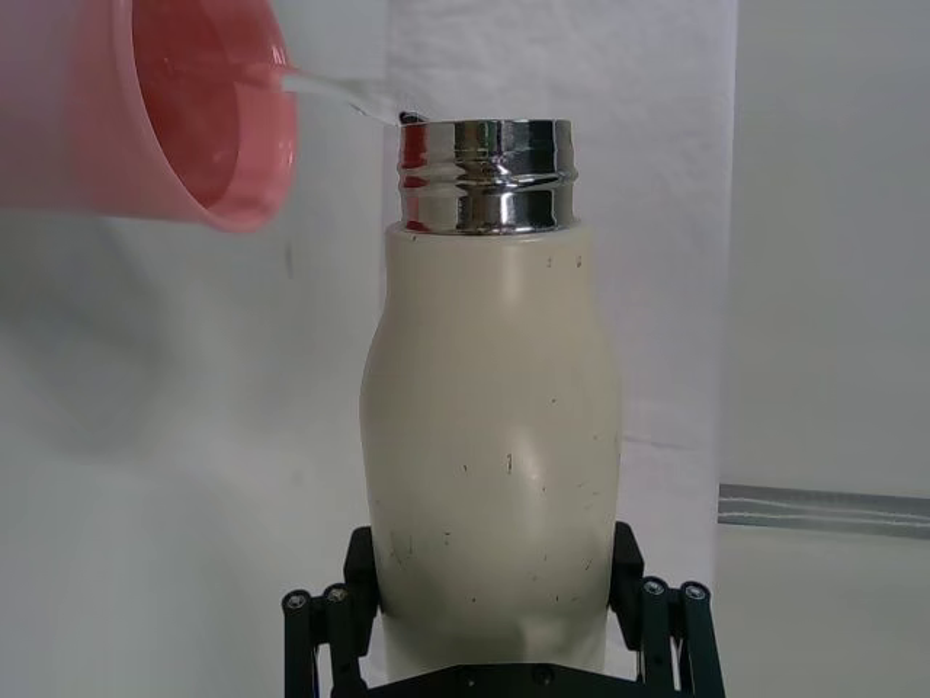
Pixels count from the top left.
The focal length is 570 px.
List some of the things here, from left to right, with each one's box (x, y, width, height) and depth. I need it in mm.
1. pink plastic cup: [0, 0, 296, 233], 110 mm
2. white paper sheet: [388, 0, 347, 582], 514 mm

